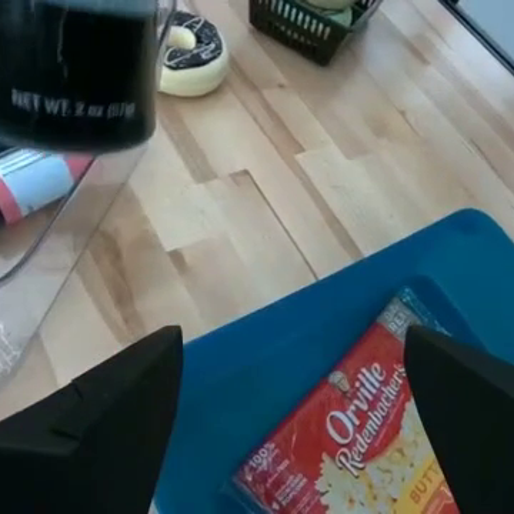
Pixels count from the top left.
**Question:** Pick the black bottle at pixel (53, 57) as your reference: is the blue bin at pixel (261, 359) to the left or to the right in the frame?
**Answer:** right

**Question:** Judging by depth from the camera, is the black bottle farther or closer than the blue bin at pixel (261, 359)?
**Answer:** closer

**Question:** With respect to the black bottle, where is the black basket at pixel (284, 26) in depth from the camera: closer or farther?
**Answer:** farther

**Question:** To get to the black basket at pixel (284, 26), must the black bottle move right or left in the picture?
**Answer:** right

